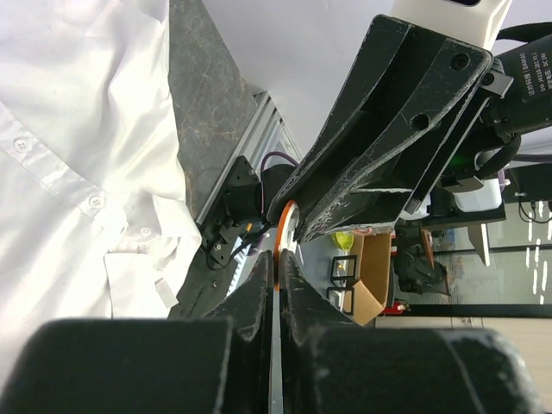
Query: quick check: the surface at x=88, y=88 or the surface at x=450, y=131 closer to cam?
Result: The surface at x=450, y=131 is closer.
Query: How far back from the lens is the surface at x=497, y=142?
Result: 10.3 inches or so.
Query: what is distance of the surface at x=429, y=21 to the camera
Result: 7.0 inches from the camera.
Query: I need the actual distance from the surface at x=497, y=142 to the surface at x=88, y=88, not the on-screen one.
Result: The distance is about 15.7 inches.
